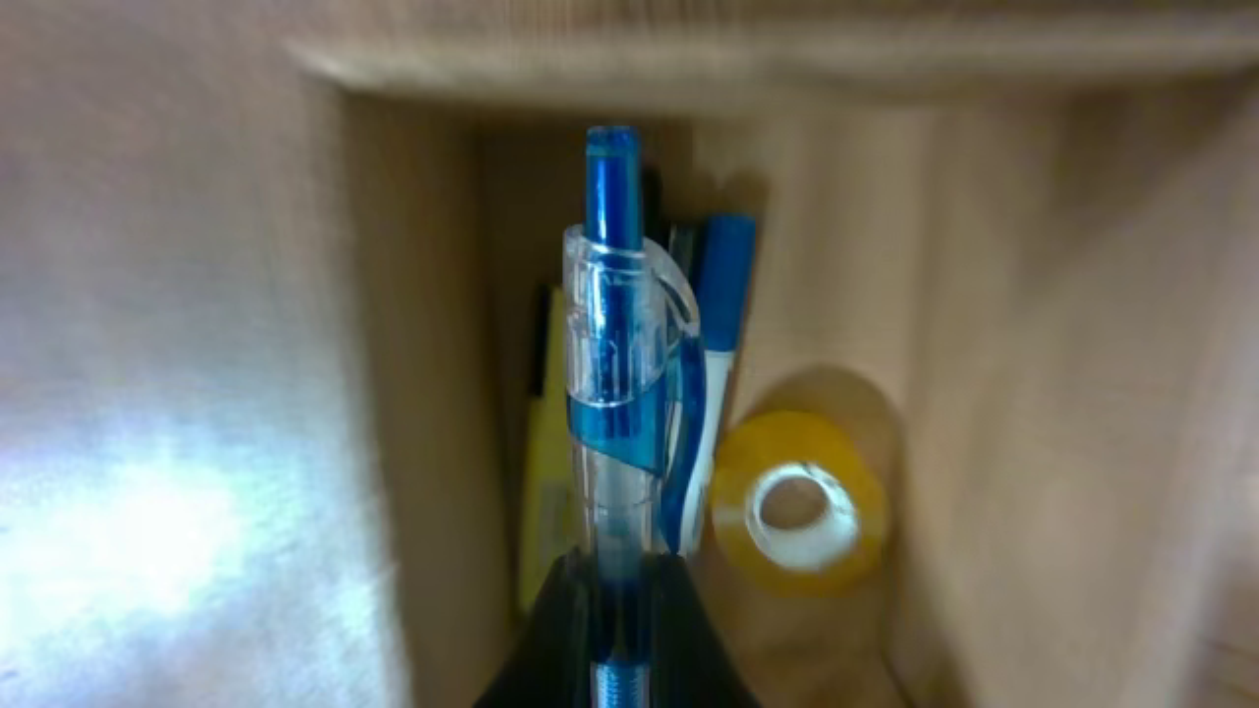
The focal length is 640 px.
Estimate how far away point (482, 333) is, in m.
0.184
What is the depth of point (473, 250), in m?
0.176
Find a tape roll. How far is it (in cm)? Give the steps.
Location: (807, 559)
Edge pixels: (711, 503), (886, 503)
Apparent span = 886 - 711 = 175 px
True span ≈ 5.4 cm
Depth = focal length · true span / apparent span = 640 · 5.4 / 175 = 19.7 cm
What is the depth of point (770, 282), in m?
0.187
